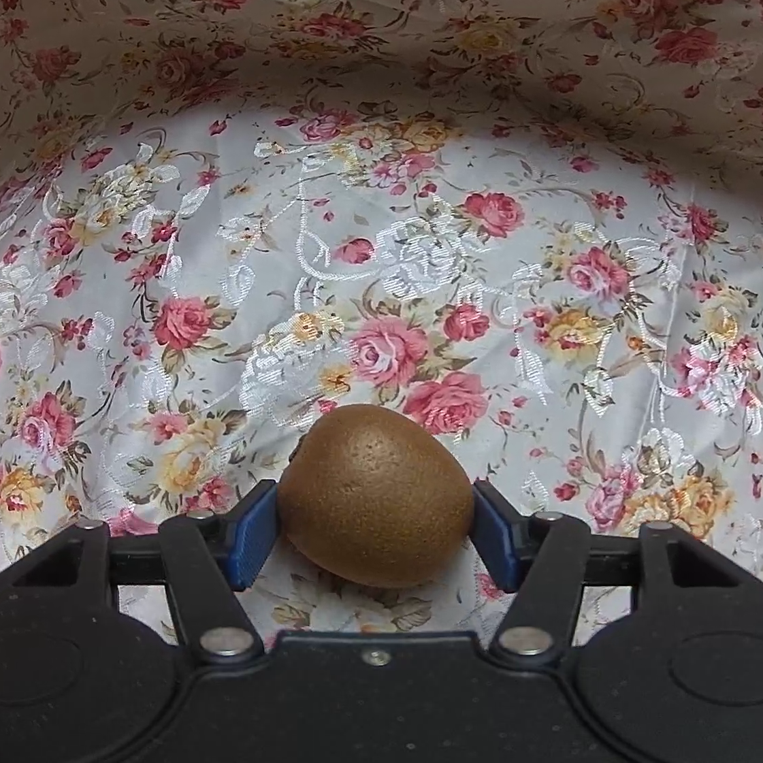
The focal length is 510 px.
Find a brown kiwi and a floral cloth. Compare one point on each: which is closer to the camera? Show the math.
Brown kiwi: at (375, 501), depth ≈ 13.7 cm
Floral cloth: at (572, 201), depth ≈ 21.3 cm
Depths: 13.7 < 21.3
Closer: brown kiwi
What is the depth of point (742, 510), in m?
0.172
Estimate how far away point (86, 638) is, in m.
0.054
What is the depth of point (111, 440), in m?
0.174
